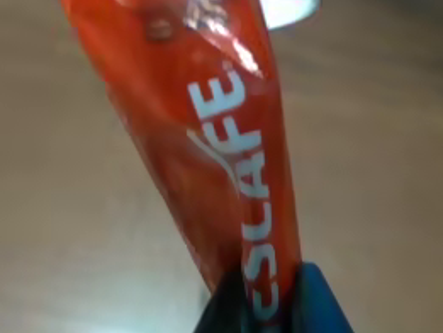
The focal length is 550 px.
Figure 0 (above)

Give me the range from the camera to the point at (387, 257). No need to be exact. Around 265mm.
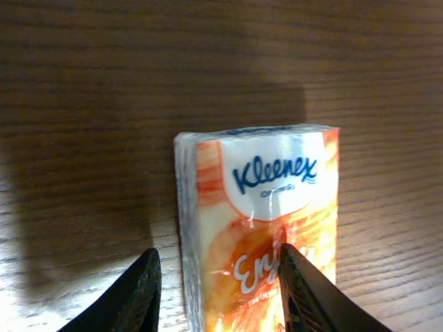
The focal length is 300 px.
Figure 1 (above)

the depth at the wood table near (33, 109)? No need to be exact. Around 86mm.
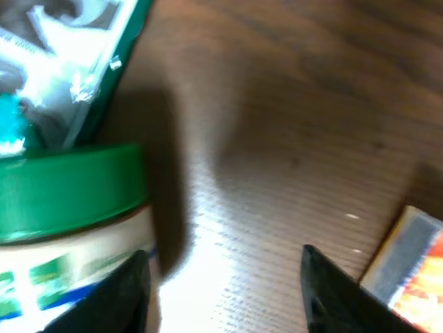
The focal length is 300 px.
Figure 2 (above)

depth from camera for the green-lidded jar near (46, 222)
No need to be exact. Around 100mm.
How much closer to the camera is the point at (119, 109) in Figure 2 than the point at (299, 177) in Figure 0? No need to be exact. 123mm.
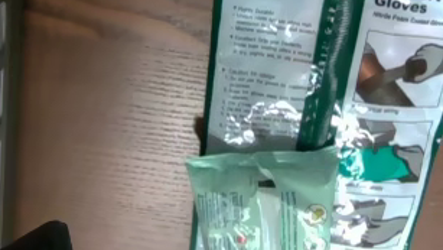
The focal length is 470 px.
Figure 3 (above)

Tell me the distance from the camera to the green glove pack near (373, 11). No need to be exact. Around 227mm.
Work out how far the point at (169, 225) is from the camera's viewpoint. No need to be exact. Around 308mm.
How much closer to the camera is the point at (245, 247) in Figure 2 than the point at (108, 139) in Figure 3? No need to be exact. 132mm.
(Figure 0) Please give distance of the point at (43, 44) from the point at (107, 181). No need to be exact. Around 75mm.
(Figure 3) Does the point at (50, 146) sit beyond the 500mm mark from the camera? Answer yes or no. No.
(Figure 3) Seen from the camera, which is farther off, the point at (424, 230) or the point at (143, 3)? The point at (424, 230).
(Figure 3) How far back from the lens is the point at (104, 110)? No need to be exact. Around 275mm.
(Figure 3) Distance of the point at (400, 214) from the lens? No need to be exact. Around 278mm.
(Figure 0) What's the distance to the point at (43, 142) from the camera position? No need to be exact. Around 278mm.
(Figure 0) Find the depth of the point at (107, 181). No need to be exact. Around 275mm.
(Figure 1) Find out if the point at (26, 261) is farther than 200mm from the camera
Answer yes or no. No.
